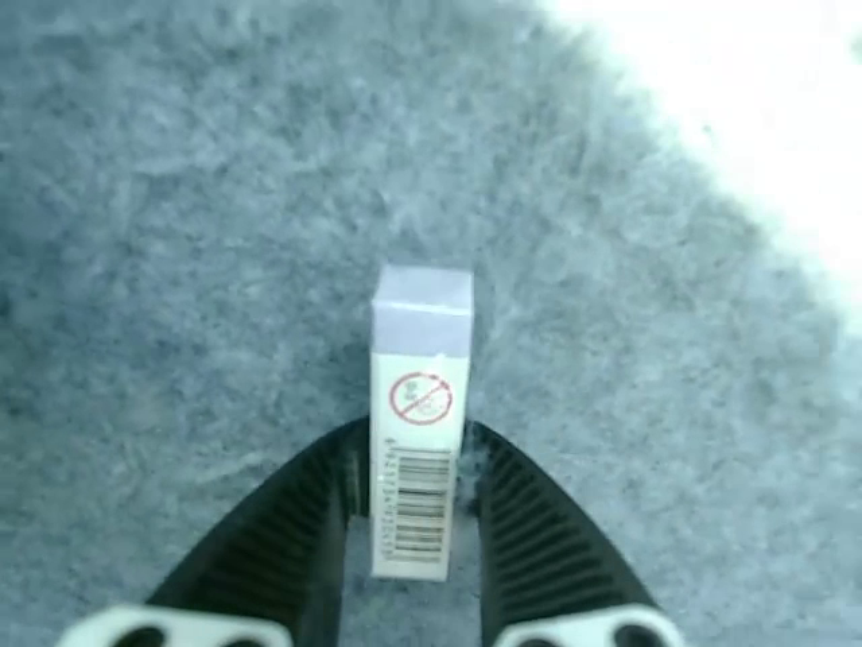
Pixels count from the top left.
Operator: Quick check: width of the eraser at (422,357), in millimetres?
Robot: 16mm or so.
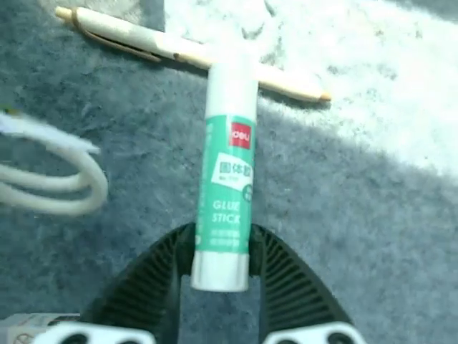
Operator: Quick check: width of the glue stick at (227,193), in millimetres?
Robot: 20mm or so.
